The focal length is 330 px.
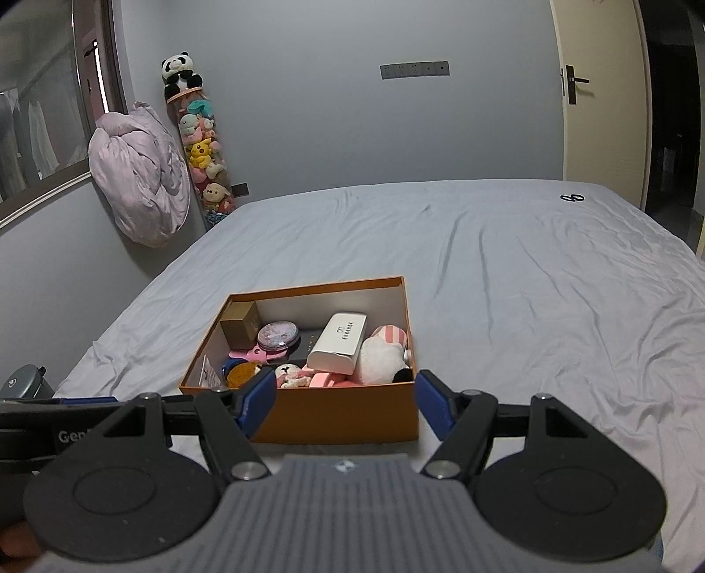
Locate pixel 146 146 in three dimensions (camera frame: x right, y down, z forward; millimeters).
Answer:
(-1081, -809, 1346)

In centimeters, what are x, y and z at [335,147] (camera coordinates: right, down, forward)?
(-9.4, -91.0, 181.2)

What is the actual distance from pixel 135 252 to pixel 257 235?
102.7 centimetres

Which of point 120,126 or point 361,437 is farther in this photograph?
point 120,126

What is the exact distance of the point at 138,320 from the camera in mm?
694

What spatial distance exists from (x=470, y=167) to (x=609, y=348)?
1587 millimetres

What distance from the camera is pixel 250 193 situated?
2.09 m

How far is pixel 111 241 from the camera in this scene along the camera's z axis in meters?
1.35

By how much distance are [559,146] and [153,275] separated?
250.6 cm

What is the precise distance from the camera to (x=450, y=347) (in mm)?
492

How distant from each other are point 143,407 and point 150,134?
1909 millimetres

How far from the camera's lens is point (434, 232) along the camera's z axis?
82.8 centimetres

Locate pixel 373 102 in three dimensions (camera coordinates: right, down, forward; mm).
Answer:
(126, -1124, 1632)

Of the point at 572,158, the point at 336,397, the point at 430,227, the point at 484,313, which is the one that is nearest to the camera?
the point at 336,397

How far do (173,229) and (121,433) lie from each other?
6.124 ft

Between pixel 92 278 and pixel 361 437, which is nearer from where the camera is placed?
pixel 361 437

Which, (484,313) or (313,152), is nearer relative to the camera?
(484,313)

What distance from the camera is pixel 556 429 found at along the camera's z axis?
71 millimetres

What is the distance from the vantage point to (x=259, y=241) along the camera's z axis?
3.153 ft

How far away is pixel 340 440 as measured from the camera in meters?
0.36

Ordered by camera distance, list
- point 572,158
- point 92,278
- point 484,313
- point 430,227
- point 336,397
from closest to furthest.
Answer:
point 336,397, point 484,313, point 430,227, point 92,278, point 572,158

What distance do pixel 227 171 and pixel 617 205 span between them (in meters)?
2.20

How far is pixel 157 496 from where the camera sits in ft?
0.15
